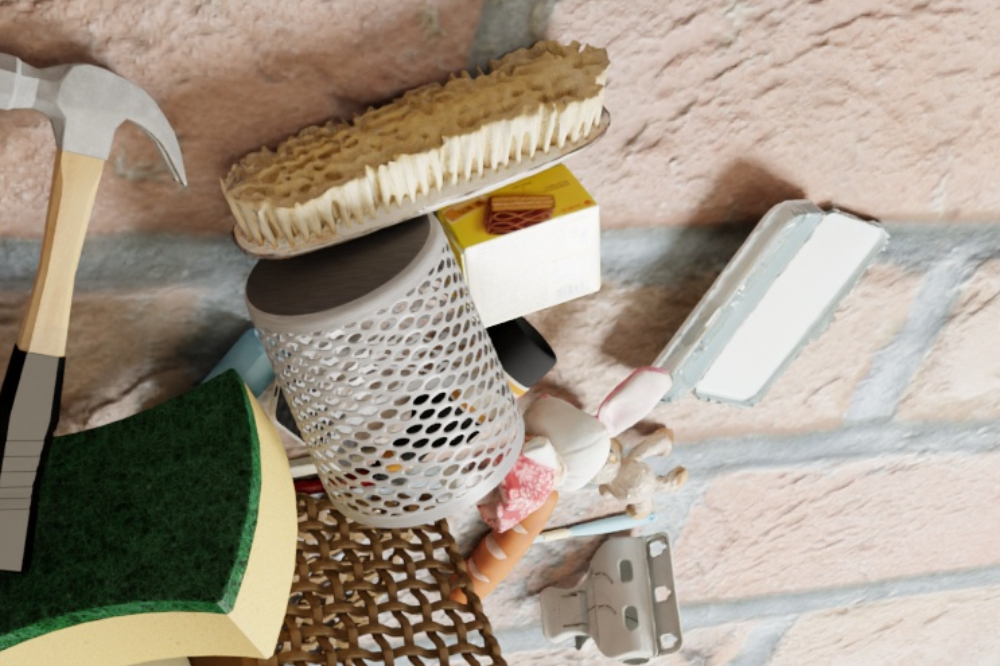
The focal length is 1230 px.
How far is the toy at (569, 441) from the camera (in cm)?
101.5
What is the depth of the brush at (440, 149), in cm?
82.3
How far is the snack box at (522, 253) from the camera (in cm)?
91.6
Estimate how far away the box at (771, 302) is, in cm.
105.1
